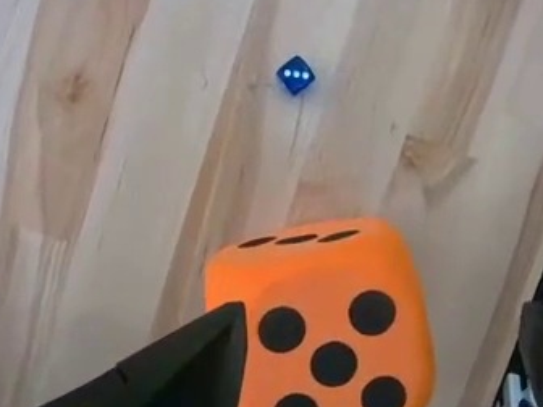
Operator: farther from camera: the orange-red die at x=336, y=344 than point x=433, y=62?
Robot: No.
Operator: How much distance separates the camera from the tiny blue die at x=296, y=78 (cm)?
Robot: The depth is 24.1 centimeters.
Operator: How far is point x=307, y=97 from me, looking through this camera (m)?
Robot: Maybe 0.254 meters.
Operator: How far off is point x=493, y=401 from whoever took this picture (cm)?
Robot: The camera is 27.0 centimeters from point x=493, y=401.
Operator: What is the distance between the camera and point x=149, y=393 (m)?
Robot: The depth is 0.068 meters.
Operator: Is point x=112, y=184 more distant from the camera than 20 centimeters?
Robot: Yes.
